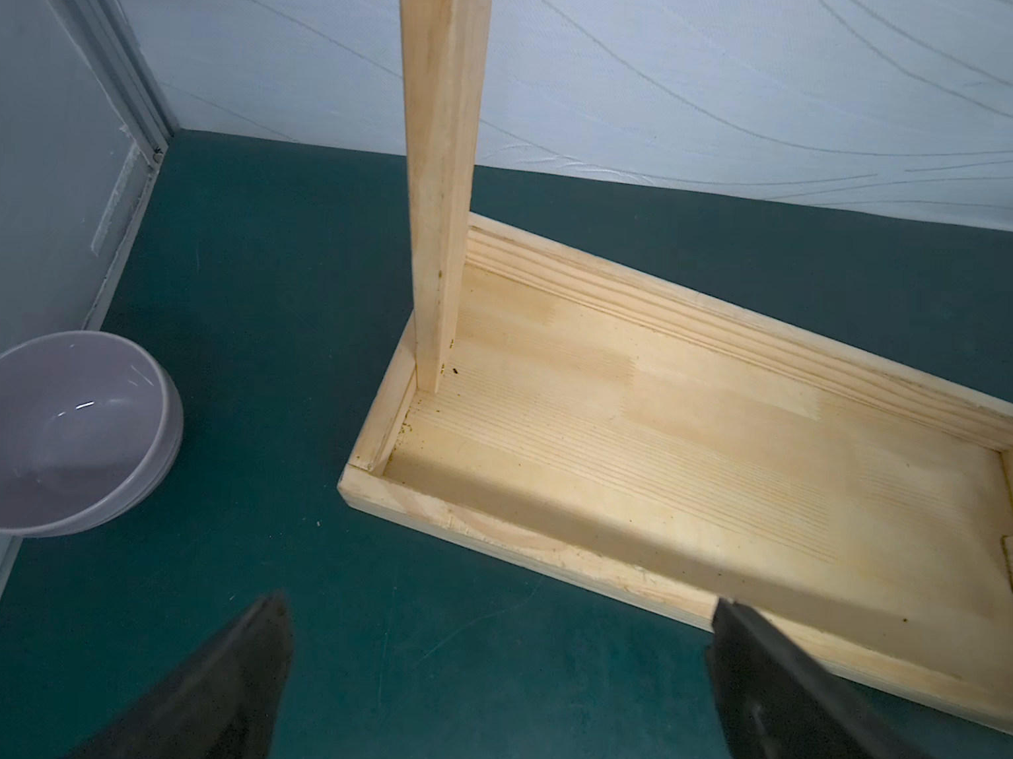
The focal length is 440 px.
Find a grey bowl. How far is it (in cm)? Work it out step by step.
Position in the image: (56, 433)
Edges: (4, 353), (101, 523)
Span in the image = sqrt((101 - 4)**2 + (523 - 353)**2) = 196 px
Real span ~ 12.0 cm
Depth = focal length * real span / span in the image = 440 * 12.0 / 196 = 26.9 cm
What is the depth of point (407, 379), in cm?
31.2
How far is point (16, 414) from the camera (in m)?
0.278
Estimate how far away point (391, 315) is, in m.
0.386
